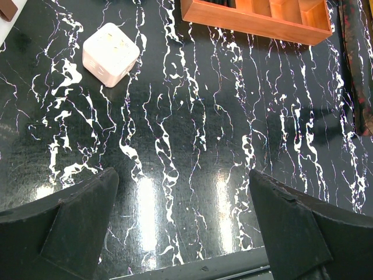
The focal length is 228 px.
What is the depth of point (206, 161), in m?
0.39
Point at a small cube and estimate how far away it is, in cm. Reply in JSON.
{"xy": [110, 54], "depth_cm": 29.2}
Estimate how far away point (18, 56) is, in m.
0.31
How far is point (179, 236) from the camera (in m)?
0.35
